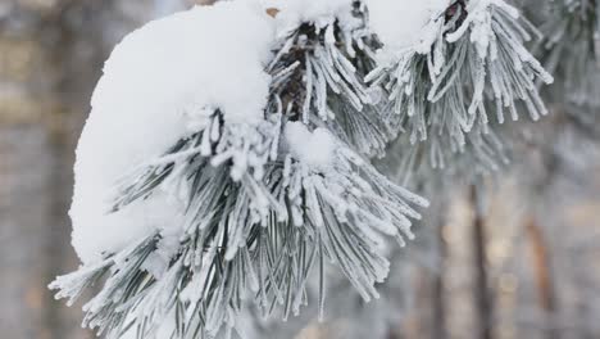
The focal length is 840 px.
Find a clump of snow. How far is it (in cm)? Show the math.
Location: (310, 145)
Edge pixels: (286, 129), (333, 161)
Span in pixels = √((333 − 286)² + (161 − 129)²) = 57 px
True span ≈ 2.4 cm
Depth = focal length × true span / span in pixels = 840 × 2.4 / 57 = 35.4 cm
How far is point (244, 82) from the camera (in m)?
0.360
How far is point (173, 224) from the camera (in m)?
0.356
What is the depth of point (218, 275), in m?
0.350
